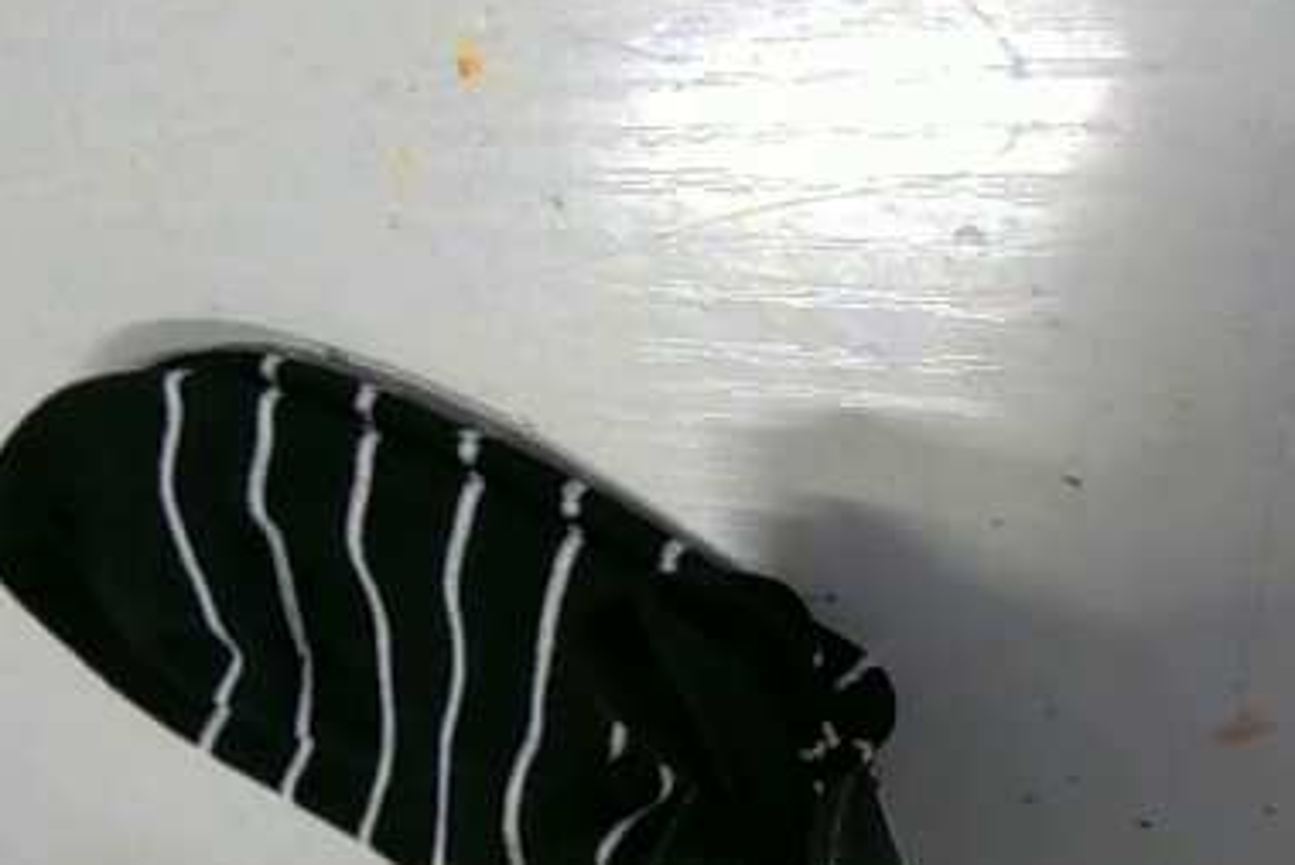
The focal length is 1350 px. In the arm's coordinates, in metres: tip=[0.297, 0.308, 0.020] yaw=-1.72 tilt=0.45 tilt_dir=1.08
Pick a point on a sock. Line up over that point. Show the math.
Sock: at (408, 620)
Spot straight below the gripper: (826, 747)
Error right in the picture ≈ -0.053 m
Error up in the picture ≈ 0.005 m
Picture right, in the arm's axes = (cos(yaw), sin(yaw)) = (cos(-1.72), sin(-1.72)) = (-0.149, -0.989)
Picture up, in the arm's axes = (-sin(yaw), cos(yaw)) = (0.989, -0.149)
Move = error right × picture right + error up × picture up = -0.053 × (-0.149, -0.989) + 0.005 × (0.989, -0.149) = (0.013, 0.052) m
Target = tip + move = (0.297, 0.308) + (0.013, 0.052) = (0.310, 0.360) m
Length of the move = √(0.013² + 0.052²) = 0.054 m
Lined up already (within 0.02 m)? 0.054 ≥ 0.02, so no
